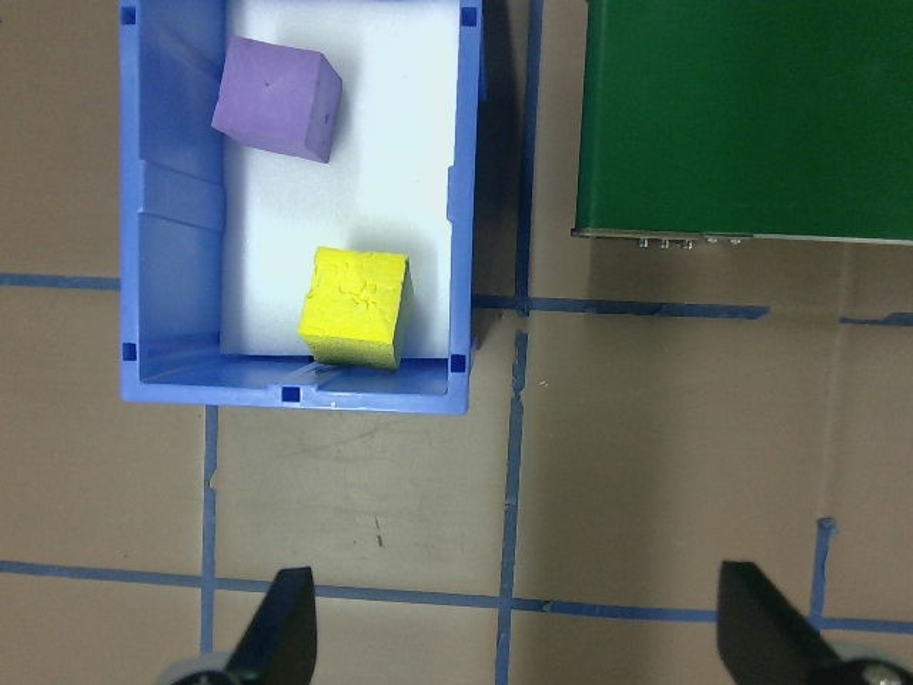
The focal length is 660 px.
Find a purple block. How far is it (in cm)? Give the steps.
Location: (277, 100)
Endpoints: (220, 87), (339, 111)
Size in the image = √((339 - 220)² + (111 - 87)²) = 121 px
Physical size ≈ 8.0 cm
Depth = focal length · physical size / size in the image = 660 · 8.0 / 121 = 43.6 cm
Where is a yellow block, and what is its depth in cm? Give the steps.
Location: (355, 307)
Endpoints: (347, 364), (359, 252)
Size in the image = √((359 - 347)² + (364 - 252)²) = 113 px
Physical size ≈ 7.5 cm
Depth = focal length · physical size / size in the image = 660 · 7.5 / 113 = 43.8 cm
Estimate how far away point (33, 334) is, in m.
0.531
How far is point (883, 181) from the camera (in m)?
0.414
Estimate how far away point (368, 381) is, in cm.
40.8
